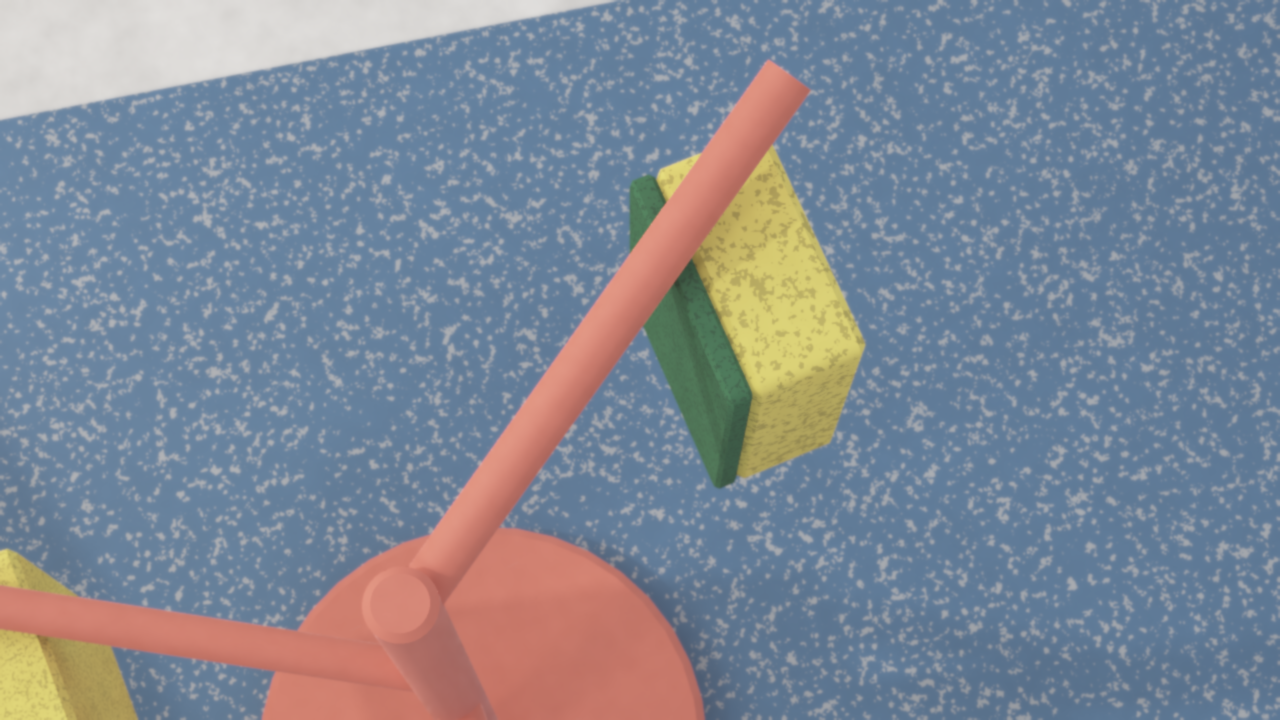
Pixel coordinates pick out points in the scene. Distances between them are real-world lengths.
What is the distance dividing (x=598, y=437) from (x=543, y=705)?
0.333ft

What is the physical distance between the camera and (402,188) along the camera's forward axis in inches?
34.24

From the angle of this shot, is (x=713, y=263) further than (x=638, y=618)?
No

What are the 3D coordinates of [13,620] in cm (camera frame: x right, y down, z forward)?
(-16.4, 6.8, 60.8)

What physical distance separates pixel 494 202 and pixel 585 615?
16.2 cm

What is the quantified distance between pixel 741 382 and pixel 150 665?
0.380 metres

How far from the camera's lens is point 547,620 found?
0.813m

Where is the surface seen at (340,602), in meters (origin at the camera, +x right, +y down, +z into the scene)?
(-0.105, 0.085, 0.814)

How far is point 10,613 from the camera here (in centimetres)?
60.7

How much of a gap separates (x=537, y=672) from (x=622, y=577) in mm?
45

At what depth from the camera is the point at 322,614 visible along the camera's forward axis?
2.667ft

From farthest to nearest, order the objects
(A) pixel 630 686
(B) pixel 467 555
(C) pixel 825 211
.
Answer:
1. (C) pixel 825 211
2. (A) pixel 630 686
3. (B) pixel 467 555

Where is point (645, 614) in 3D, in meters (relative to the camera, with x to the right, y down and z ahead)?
(0.002, 0.089, 0.813)

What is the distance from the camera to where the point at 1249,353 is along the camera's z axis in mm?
854

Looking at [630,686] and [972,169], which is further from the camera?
[972,169]

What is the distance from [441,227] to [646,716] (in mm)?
199

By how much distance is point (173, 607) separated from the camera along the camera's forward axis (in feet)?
2.714

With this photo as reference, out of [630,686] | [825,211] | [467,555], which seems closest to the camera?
[467,555]

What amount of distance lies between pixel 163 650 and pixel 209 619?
14mm

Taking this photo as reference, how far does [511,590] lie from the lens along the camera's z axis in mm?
815

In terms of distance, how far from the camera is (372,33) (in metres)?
1.537

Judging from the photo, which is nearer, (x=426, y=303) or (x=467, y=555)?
(x=467, y=555)

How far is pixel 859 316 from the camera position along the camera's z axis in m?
0.857
